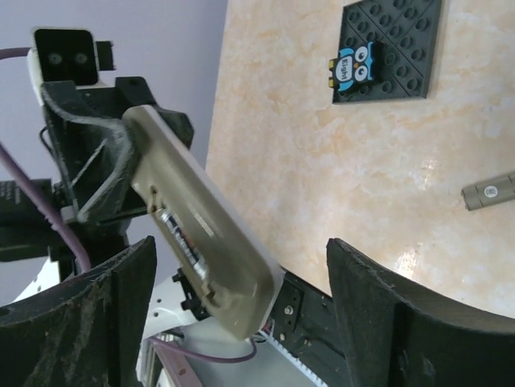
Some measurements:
Q1. Turn this photo 90° to the right: does the owl tile @ (354, 68) end up above or below the dark battery @ (178, 232)?
A: below
B: above
A1. A

Q2. Would the dark battery @ (178, 232) need a longer hook than the owl tile @ (354, 68) to pull it in to the camera?
A: yes
B: no
A2. B

Q3. Which edge of the photo, left or right, is the owl tile @ (354, 68) nearer to?
A: right
B: left
A3. A

Q4. Which way should the gripper drift, left or right, to bump into the dark battery @ (178, 232)?
A: left
B: right
A4. A

